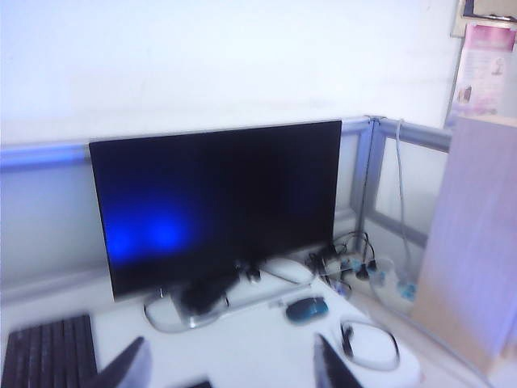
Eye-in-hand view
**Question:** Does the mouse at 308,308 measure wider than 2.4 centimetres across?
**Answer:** Yes

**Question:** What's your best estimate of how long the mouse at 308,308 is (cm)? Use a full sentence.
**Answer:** The longest side of the mouse at 308,308 is approximately 9.7 centimetres.

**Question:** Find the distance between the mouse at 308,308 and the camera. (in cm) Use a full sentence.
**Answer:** The mouse at 308,308 appears at a camera distance of 80.2 centimetres.

